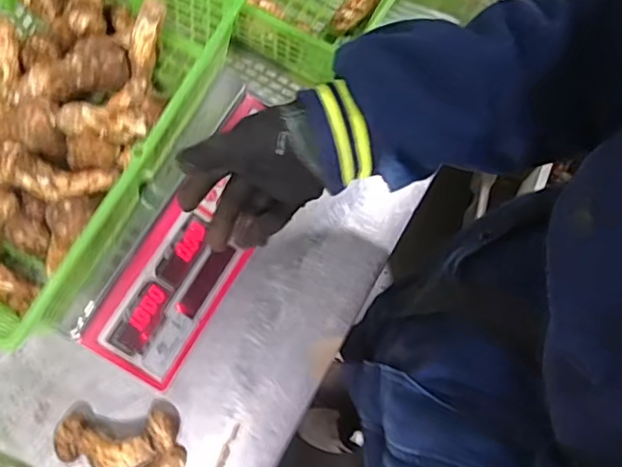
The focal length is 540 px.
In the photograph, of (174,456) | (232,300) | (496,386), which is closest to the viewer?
(496,386)

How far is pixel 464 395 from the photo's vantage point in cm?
36.7

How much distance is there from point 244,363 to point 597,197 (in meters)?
0.407

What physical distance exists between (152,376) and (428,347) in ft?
0.868

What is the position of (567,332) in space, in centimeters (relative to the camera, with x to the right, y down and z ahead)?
(9.9, 3.9, 23.9)

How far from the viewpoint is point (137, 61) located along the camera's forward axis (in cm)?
46.7

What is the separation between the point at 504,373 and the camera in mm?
350

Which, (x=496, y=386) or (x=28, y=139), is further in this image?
(x=28, y=139)

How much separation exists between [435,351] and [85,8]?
392 mm

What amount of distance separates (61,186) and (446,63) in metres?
0.299

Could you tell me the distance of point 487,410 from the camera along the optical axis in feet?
1.152

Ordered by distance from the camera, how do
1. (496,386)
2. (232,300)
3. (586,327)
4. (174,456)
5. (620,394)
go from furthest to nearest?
(232,300), (174,456), (496,386), (586,327), (620,394)

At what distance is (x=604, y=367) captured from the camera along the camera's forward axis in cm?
22.1

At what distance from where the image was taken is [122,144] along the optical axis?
0.434 meters

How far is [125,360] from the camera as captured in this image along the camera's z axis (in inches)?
19.61

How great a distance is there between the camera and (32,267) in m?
0.457

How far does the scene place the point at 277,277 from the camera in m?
0.593

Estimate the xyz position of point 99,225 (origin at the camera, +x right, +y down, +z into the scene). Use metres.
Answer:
(-0.162, -0.006, 0.392)

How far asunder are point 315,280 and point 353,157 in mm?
242

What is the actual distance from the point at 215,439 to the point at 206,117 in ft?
1.055

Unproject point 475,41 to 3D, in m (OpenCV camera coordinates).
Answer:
(0.097, -0.118, 0.349)

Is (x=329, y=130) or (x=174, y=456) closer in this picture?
(x=329, y=130)

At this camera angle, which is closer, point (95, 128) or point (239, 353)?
point (95, 128)
